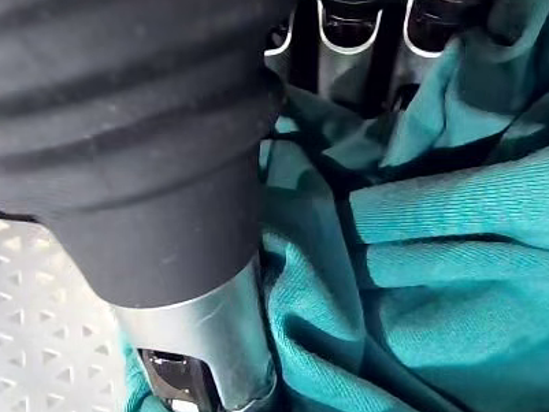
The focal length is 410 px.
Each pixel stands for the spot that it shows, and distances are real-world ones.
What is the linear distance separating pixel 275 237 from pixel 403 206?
0.026 metres

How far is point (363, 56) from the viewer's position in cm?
9.4

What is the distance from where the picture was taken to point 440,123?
0.294 ft

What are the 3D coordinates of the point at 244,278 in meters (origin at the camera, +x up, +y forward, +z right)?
(-0.011, 0.065, -0.005)

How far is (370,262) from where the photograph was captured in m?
0.085

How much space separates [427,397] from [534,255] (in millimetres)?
35

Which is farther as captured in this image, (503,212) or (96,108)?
(503,212)

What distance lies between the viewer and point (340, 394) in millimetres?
77

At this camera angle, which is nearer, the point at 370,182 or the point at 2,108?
the point at 2,108

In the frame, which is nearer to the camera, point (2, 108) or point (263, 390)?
point (2, 108)

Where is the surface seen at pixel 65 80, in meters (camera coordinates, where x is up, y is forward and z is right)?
(0.014, 0.046, -0.023)

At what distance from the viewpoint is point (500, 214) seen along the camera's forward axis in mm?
75

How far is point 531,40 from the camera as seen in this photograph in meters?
0.084

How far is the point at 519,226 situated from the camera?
7.5 cm

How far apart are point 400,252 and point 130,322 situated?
0.171ft

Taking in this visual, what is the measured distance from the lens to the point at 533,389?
0.266ft

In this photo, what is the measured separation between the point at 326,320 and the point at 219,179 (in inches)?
1.40

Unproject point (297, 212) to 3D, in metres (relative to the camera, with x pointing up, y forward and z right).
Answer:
(-0.001, 0.082, 0.005)

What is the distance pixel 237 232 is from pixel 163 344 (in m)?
0.022

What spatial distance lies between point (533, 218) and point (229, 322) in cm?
5.7

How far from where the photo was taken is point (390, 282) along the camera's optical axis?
85 mm
